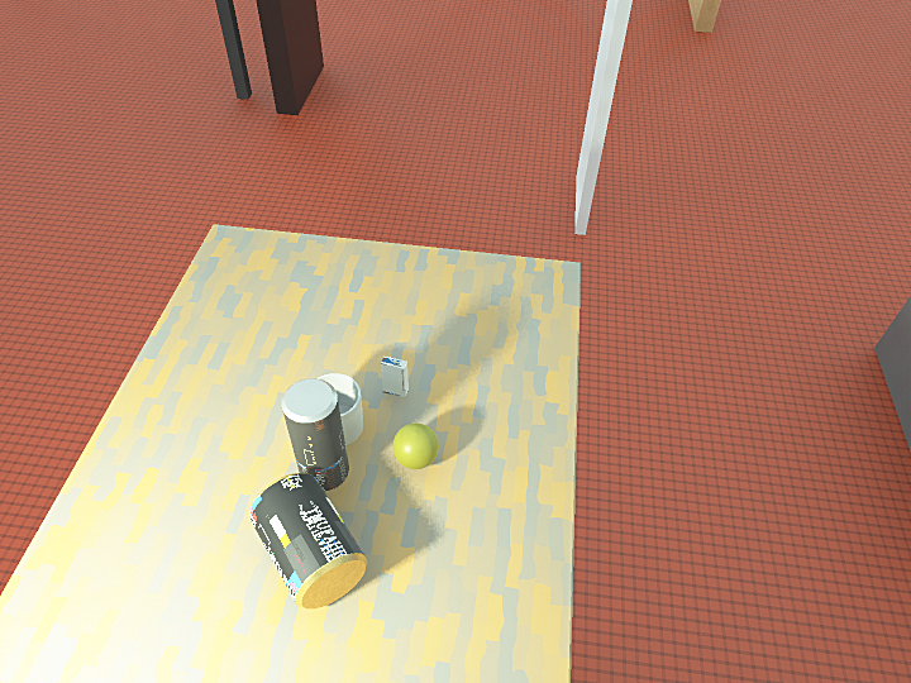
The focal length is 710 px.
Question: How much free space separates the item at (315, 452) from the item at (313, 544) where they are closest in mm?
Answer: 7 mm.

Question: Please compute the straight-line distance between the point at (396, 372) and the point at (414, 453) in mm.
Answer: 109 mm.

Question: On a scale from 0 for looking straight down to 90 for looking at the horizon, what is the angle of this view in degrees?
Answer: 42°.

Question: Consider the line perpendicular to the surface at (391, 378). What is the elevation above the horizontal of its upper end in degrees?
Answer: 0°.

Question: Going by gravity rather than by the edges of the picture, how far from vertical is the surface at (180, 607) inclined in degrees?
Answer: 90°.

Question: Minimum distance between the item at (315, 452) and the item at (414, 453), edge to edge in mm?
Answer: 49 mm.

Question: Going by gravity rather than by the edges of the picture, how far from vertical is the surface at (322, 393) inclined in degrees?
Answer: 90°.

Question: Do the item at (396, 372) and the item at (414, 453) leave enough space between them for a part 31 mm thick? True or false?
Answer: True.

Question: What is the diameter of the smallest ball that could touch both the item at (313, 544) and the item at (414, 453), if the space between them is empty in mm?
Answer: 86 mm.

